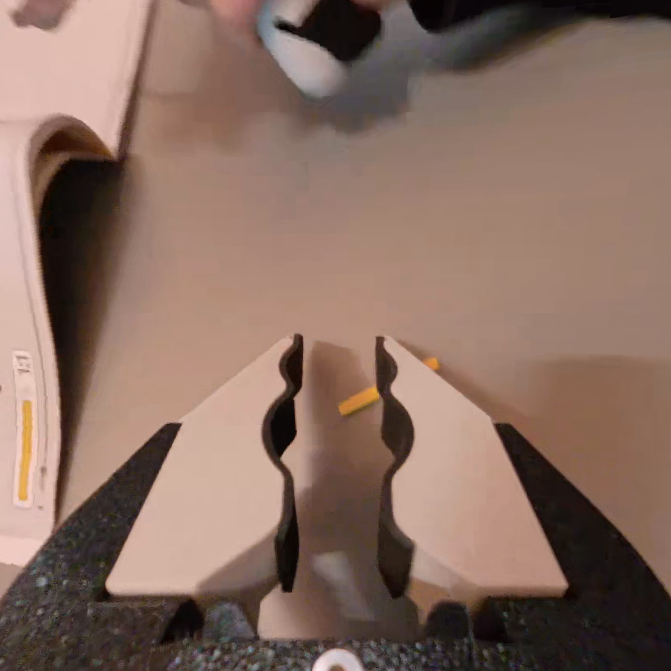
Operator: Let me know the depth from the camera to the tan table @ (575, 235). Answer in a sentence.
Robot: From the lens, the tan table @ (575, 235) is about 0.161 m away.
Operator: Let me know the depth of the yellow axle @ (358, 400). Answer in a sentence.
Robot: From the lens, the yellow axle @ (358, 400) is about 0.154 m away.
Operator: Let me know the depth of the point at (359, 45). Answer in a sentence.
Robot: From the lens, the point at (359, 45) is about 0.158 m away.
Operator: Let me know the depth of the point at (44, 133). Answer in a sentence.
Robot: From the lens, the point at (44, 133) is about 0.168 m away.
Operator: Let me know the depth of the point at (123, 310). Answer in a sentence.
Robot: From the lens, the point at (123, 310) is about 0.186 m away.
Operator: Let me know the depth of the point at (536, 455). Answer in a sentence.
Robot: From the lens, the point at (536, 455) is about 0.084 m away.
